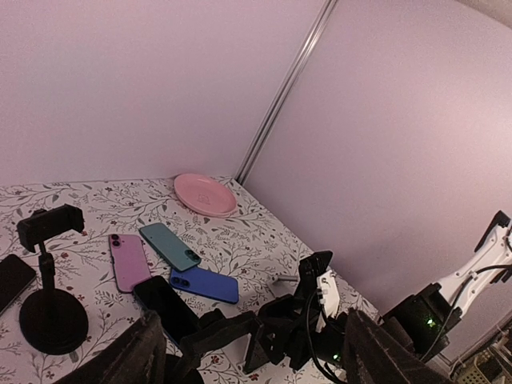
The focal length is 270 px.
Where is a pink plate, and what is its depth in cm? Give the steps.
Location: (198, 191)
Opposite edges: (174, 180), (233, 210)
Apparent size = sqrt((233 - 174)^2 + (210 - 180)^2) = 66 px
Real size ≈ 19.4 cm
Distance from the camera = focal length * real size / apparent size = 270 * 19.4 / 66 = 79.4 cm
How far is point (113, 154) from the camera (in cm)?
63.2
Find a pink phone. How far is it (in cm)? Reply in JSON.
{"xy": [129, 256], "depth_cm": 48.6}
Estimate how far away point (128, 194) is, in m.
0.66
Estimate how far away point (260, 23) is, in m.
0.68
